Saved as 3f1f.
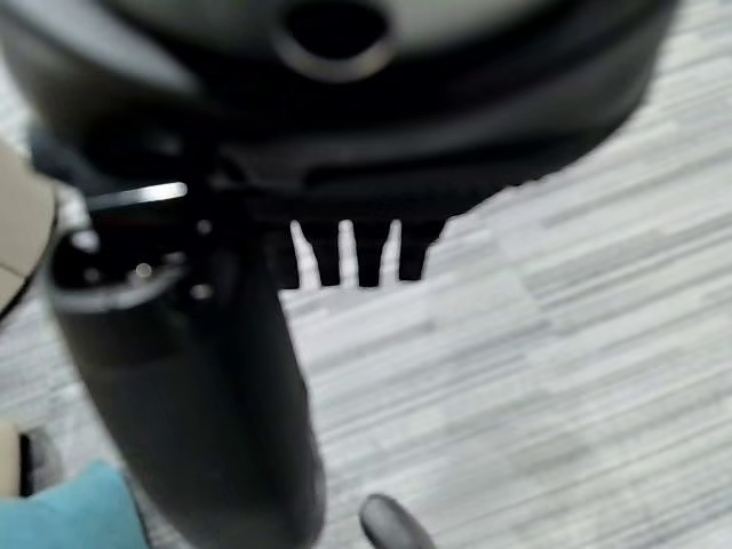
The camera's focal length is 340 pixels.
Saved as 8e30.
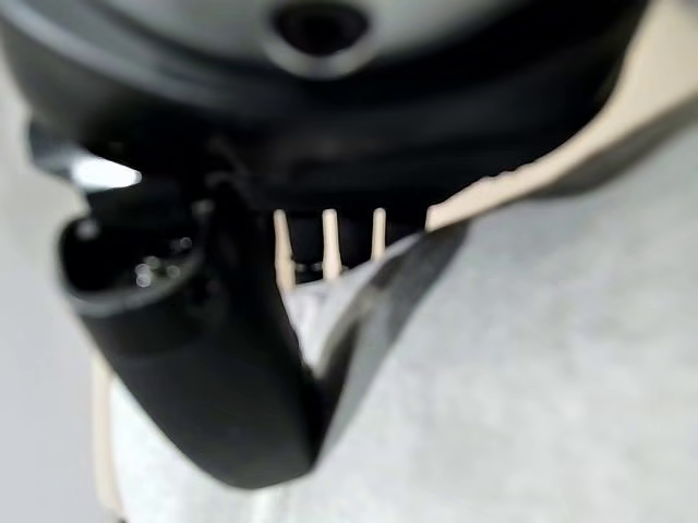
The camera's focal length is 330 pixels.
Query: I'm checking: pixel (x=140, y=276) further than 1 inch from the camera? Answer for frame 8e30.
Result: yes
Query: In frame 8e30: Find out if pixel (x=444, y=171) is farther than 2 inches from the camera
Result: yes
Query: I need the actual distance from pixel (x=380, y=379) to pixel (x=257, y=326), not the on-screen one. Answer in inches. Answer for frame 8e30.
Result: About 2.5 inches.
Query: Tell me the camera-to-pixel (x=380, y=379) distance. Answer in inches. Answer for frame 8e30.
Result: About 4.7 inches.
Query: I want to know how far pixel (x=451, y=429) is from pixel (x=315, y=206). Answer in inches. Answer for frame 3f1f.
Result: They're about 23.4 inches apart.
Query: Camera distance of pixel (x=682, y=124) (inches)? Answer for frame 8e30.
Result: It's roughly 2.8 inches from the lens.
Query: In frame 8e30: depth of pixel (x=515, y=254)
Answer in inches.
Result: That's 3.1 inches.
